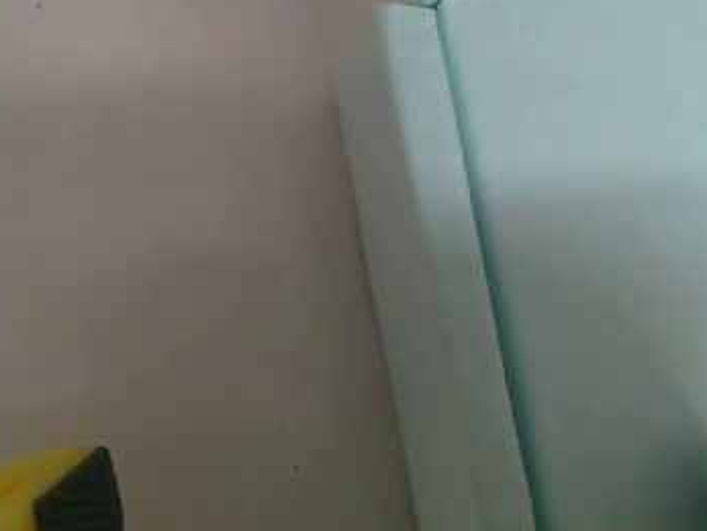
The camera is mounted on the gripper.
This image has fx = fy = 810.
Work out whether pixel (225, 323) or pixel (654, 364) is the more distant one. pixel (225, 323)
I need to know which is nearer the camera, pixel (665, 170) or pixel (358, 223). pixel (665, 170)
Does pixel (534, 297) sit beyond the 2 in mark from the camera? yes
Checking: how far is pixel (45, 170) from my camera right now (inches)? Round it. 5
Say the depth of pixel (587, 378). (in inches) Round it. 3
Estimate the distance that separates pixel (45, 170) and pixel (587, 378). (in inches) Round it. 3
